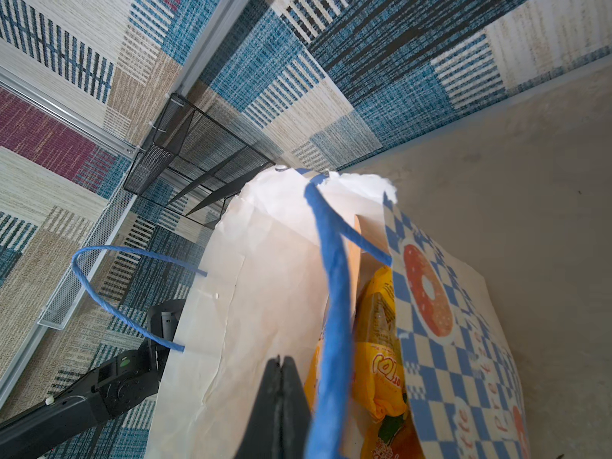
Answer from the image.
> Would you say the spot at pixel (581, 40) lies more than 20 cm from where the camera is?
Yes
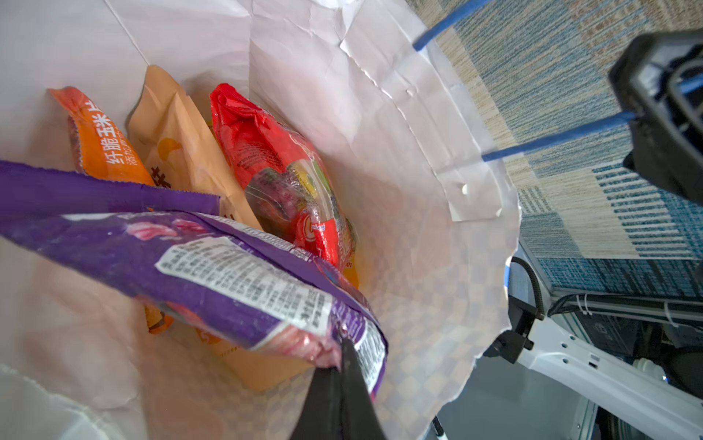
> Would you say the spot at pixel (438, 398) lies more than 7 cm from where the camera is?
Yes
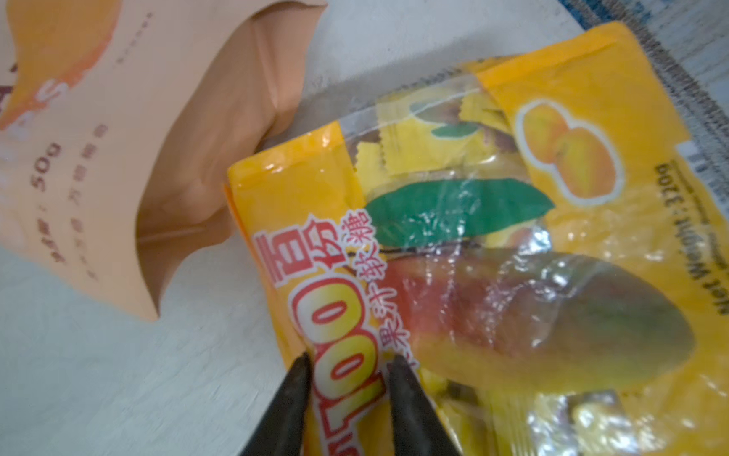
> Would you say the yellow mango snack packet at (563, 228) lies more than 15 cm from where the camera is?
No
